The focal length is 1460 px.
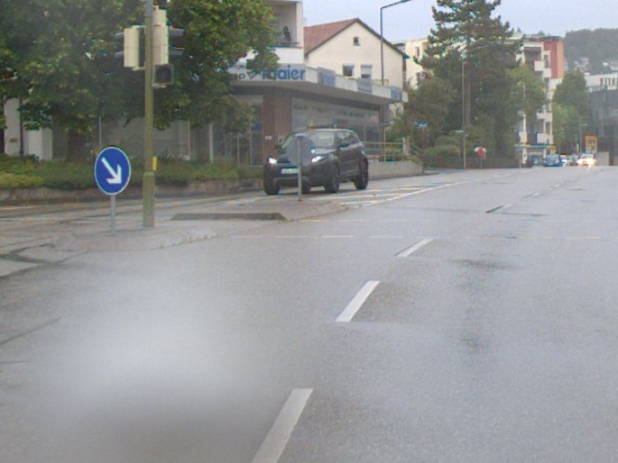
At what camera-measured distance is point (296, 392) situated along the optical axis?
8.61 metres

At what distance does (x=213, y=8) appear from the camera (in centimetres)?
4415

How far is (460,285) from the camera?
1406 centimetres

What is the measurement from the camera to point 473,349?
10.2 meters

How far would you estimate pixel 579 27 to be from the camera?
2966 cm

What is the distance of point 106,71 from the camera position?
152 ft

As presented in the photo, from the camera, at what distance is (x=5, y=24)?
140ft

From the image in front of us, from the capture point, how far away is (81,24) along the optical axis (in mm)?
44261

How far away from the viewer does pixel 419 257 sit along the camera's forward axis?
17577mm
